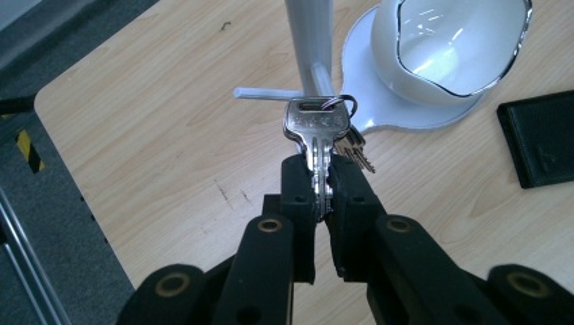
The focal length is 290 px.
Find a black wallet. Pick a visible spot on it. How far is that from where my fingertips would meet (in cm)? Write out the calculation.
Where the fingertips would meet: at (313, 179), depth ≈ 11.2 cm
Black wallet: at (536, 118), depth ≈ 30.3 cm
Ahead = object depth − fingertip depth = 30.3 − 11.2 = 19.1 cm
Right of the fingertips ≈ 25.2 cm
Down from the fingertips ≈ -5.2 cm
Distance = √(ahead² + right² + down²) = √(19.1² + 25.2² + (-5.2)²) = 32.0 cm
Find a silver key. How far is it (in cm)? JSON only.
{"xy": [316, 125], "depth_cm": 12.3}
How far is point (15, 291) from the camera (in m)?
1.001
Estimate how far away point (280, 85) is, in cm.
36.1
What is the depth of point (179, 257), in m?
0.334
